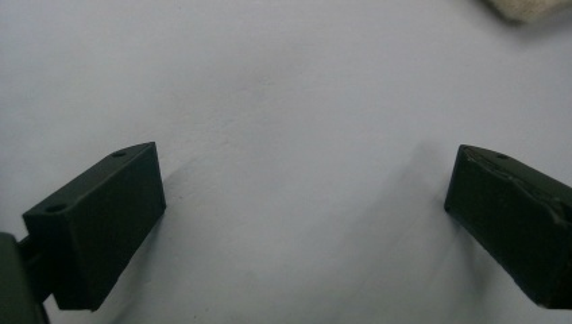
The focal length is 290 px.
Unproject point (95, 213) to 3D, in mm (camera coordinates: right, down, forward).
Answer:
(-40, 11, 60)

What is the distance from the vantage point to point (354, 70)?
4.82 inches

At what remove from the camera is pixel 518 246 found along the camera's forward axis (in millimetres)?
63

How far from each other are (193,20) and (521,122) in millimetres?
144

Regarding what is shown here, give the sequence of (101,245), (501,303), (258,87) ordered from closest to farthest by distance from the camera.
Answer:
1. (101,245)
2. (501,303)
3. (258,87)

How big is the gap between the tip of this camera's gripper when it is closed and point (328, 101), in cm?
2.7

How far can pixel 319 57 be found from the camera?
0.409 ft

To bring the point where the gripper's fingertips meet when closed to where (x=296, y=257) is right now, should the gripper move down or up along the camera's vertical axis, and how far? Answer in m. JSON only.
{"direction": "down", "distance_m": 0.028}

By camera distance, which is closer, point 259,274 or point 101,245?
point 101,245

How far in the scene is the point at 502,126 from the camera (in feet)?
0.373

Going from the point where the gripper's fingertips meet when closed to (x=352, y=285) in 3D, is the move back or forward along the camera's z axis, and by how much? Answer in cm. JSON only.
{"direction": "back", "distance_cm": 2.3}

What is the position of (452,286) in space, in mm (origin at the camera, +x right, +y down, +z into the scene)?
(51, 38, 89)

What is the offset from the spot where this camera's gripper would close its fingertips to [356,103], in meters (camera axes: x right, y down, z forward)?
(0.018, -0.025, 0.004)

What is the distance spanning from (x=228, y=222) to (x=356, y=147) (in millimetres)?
52

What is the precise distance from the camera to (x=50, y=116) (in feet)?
0.358

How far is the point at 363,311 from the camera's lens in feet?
0.280

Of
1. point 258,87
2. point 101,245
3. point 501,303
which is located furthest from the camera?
point 258,87

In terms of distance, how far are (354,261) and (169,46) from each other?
11.2 cm

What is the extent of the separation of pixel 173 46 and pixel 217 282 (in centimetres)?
9.7

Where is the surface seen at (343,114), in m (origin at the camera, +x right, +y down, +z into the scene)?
(0.022, -0.019, 0.113)

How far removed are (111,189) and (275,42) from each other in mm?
92

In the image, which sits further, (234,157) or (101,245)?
(234,157)

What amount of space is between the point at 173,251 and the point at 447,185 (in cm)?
9.5

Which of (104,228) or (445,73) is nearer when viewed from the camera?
(104,228)

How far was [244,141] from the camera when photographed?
10.7 cm

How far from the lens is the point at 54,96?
113 millimetres

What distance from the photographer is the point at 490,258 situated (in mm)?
93
